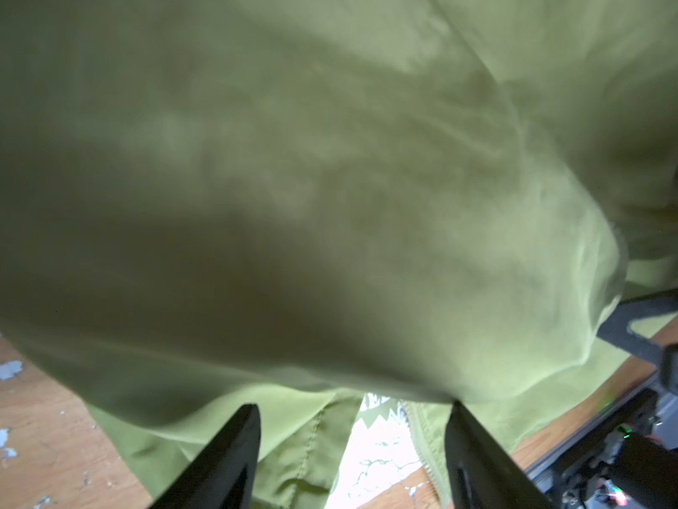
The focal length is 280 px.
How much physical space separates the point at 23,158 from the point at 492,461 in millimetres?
161

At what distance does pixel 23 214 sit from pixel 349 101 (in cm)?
11.3

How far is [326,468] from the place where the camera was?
5.76 inches

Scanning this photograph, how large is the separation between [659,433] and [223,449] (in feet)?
1.921

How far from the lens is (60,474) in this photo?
11.9cm

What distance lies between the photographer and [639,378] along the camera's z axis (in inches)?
13.09

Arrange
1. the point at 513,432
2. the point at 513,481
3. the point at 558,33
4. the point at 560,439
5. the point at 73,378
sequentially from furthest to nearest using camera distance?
the point at 560,439, the point at 513,432, the point at 558,33, the point at 73,378, the point at 513,481

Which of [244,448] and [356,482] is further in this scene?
[356,482]

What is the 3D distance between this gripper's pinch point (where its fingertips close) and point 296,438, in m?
0.068

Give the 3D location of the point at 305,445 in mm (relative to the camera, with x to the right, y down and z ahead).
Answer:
(-17, 92, 147)

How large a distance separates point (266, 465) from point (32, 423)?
0.095 metres

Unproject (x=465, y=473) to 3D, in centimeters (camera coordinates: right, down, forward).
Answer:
(3.9, 6.3, 8.5)

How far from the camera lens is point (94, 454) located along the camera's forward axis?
0.123 metres

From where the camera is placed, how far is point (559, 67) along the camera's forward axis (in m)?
0.139

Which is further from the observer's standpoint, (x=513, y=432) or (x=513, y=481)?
(x=513, y=432)

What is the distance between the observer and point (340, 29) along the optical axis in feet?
0.341

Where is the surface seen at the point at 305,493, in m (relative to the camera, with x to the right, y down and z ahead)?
(-0.017, 0.113, 0.143)

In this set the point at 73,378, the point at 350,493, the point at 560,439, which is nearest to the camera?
the point at 73,378

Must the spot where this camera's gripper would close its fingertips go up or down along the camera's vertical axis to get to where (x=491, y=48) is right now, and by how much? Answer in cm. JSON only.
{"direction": "up", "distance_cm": 13.9}

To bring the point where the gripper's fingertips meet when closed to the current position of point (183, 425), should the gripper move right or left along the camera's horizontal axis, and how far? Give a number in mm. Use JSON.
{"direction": "left", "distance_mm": 61}

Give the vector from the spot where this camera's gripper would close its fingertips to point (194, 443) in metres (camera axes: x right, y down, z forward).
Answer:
(-0.063, 0.022, 0.027)

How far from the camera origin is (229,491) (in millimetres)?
73

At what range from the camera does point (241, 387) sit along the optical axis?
0.113m

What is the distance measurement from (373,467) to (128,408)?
0.151 m

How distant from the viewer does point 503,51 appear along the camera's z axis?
0.130 metres

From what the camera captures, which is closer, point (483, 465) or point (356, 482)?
point (483, 465)

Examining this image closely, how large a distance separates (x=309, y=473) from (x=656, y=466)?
14.96 inches
